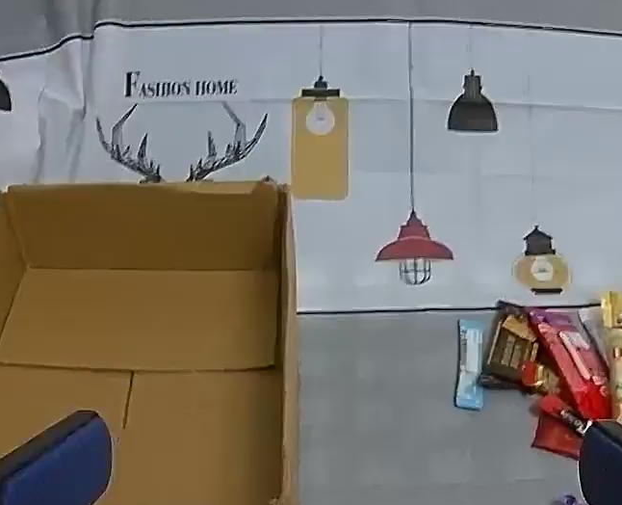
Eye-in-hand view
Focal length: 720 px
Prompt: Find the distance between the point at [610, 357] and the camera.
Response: 62.5 cm.

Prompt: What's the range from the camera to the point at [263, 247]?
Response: 68.9 cm.

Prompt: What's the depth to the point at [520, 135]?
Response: 76.1 cm.

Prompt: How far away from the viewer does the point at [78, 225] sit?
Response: 67.3 cm.

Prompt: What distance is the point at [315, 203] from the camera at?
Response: 75.3 cm.

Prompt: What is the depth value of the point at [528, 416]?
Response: 60.5 cm.

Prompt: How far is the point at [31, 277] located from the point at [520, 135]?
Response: 53.9 cm.

